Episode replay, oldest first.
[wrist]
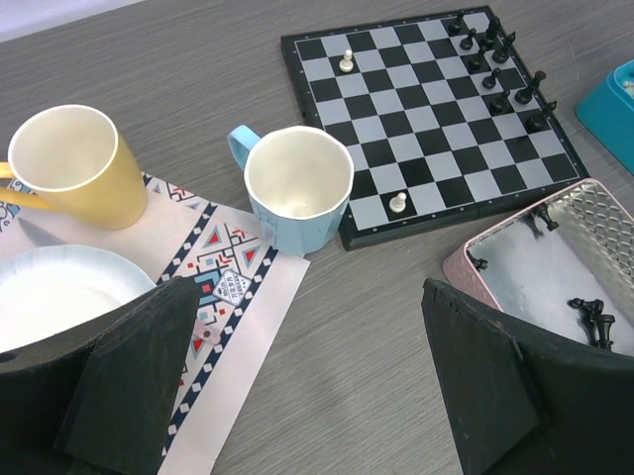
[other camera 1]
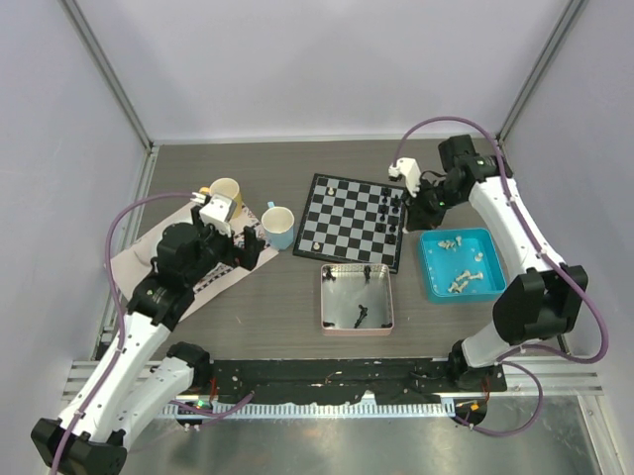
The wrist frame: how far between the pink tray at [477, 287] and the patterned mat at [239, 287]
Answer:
About 217 mm.
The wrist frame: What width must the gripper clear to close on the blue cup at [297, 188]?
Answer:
About 84 mm.
